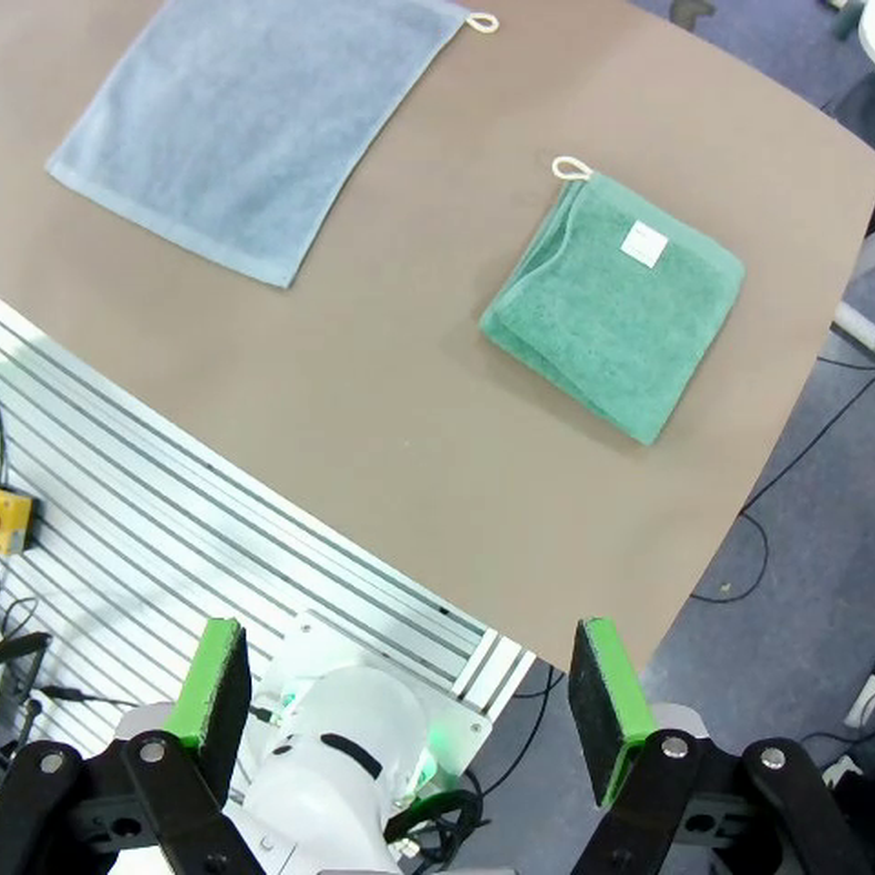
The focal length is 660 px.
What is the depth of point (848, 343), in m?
1.326
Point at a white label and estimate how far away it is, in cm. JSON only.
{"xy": [644, 245], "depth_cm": 51.1}
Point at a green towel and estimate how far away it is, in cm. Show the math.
Pixel: (617, 329)
Edge pixels: (528, 247), (701, 357)
Span in pixels = √((701 − 528)² + (357 − 247)²) = 205 px
Real span ≈ 16.9 cm
Depth = focal length × real span ÷ span in pixels = 660 × 16.9 ÷ 205 = 54.4 cm
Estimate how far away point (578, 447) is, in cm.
53.7
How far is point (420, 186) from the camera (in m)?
0.560
